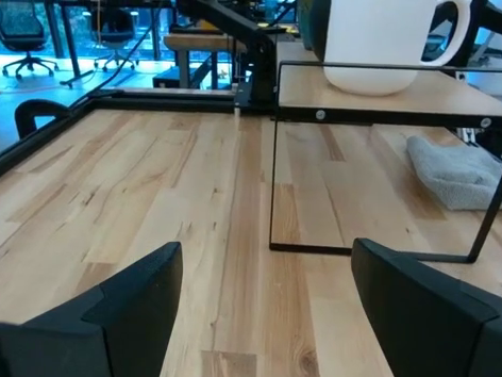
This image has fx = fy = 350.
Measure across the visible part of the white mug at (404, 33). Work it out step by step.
Real span ≈ 12.5 cm
Edges: (328, 33), (466, 33)
Span in pixels = 466 − 328 = 138 px
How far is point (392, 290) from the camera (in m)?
0.08
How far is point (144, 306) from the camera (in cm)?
7.3
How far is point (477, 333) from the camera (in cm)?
5.8
